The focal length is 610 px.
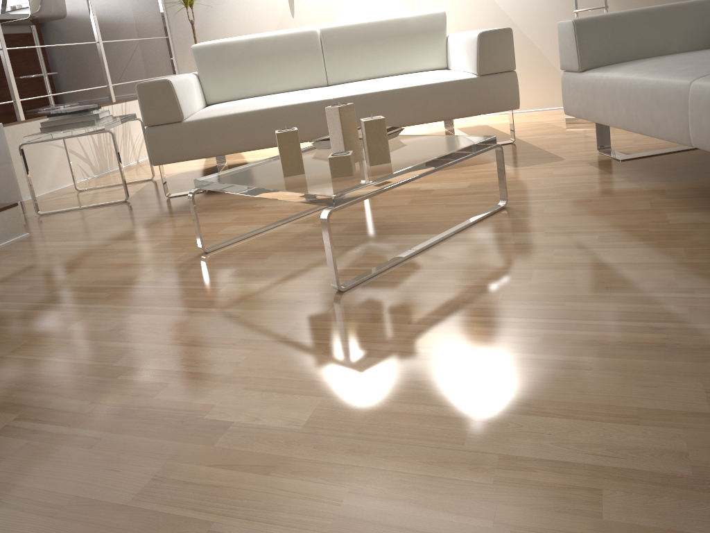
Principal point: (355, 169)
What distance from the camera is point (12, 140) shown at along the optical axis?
348 cm

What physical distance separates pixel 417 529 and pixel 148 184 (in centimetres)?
299

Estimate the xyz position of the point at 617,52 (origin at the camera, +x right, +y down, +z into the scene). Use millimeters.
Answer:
(1012, -450, 2341)

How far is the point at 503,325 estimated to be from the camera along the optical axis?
126cm

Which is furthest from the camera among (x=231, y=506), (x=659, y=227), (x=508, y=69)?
(x=508, y=69)

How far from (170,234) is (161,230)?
10 centimetres

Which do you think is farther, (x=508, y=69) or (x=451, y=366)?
(x=508, y=69)

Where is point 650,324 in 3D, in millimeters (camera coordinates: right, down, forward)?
(574, 301, 1179)

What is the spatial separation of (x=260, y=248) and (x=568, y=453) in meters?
1.30

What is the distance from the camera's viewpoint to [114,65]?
5.14 metres

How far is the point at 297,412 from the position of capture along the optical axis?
3.49ft

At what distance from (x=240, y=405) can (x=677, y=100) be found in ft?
4.69

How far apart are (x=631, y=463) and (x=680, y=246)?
84 centimetres

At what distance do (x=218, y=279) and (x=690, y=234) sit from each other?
1.30 metres

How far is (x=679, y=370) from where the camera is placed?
1.02 meters

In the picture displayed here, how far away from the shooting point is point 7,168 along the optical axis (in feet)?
10.1

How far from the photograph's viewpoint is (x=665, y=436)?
87 centimetres

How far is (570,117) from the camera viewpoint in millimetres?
3377

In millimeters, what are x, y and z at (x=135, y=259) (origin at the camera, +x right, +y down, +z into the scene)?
(-753, 311, 2082)

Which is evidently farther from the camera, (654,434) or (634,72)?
(634,72)

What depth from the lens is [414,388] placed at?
3.55 ft

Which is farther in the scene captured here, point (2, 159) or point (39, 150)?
point (39, 150)

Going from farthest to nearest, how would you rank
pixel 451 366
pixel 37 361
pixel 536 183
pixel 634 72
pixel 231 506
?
1. pixel 536 183
2. pixel 634 72
3. pixel 37 361
4. pixel 451 366
5. pixel 231 506
